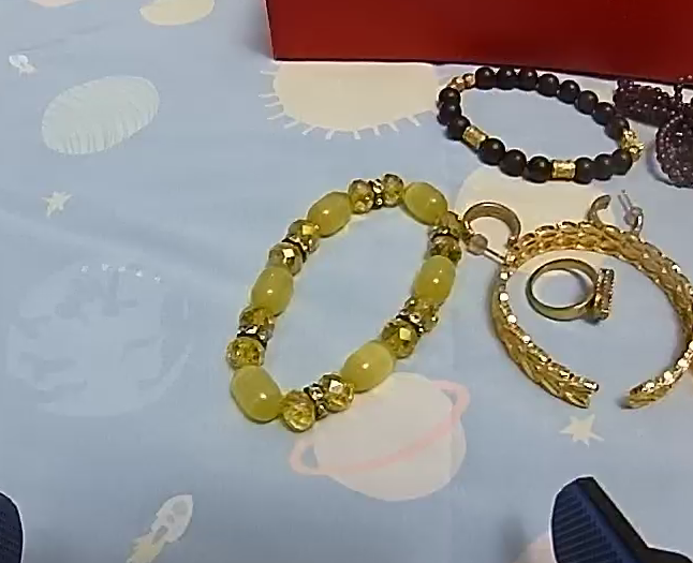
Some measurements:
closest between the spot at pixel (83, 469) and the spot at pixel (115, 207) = spot at pixel (83, 469)
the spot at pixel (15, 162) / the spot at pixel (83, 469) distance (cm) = 12.7
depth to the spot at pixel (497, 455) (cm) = 14.7
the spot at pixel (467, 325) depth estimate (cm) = 17.0
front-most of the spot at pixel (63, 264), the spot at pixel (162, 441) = spot at pixel (162, 441)
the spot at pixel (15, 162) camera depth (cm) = 21.5
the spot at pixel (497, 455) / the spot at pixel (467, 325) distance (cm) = 3.7
